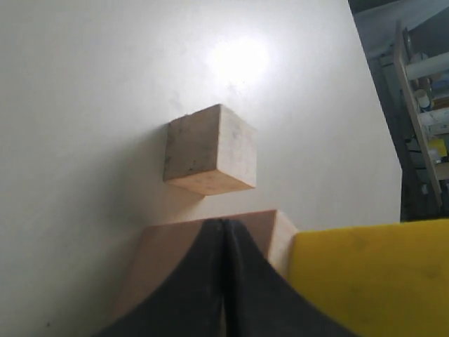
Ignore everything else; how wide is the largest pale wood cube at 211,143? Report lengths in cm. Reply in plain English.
Close to 5.4 cm.
